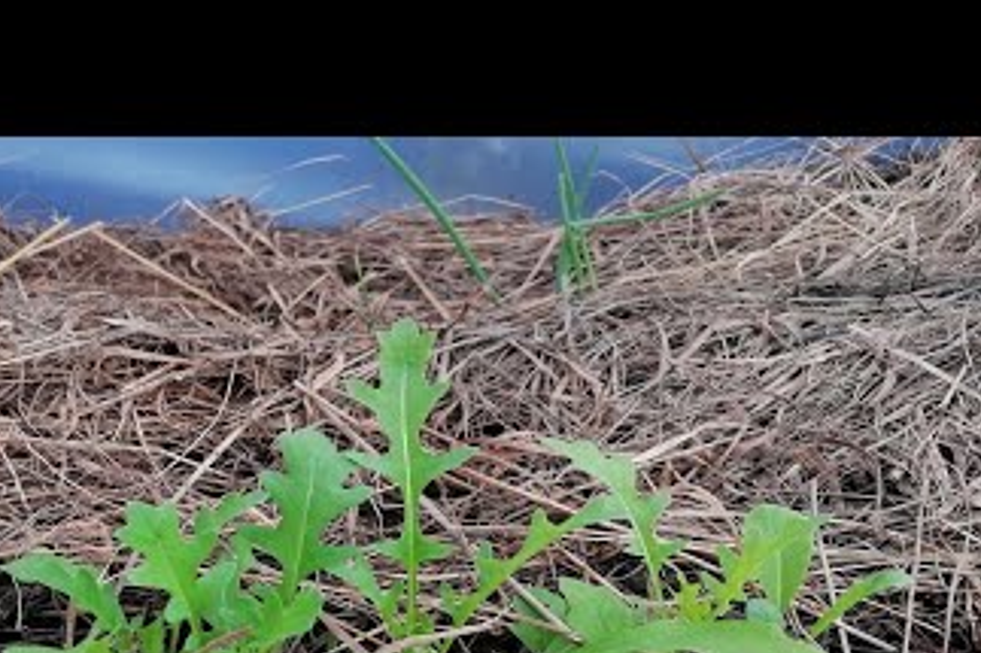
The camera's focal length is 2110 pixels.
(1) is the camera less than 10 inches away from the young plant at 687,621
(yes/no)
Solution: No.
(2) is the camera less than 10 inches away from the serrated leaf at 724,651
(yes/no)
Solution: No.
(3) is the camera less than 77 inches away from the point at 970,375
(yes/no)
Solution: Yes.
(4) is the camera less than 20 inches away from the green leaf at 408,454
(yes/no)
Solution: No.
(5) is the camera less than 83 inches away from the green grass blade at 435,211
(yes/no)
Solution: Yes.
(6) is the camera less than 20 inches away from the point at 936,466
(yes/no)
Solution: No.
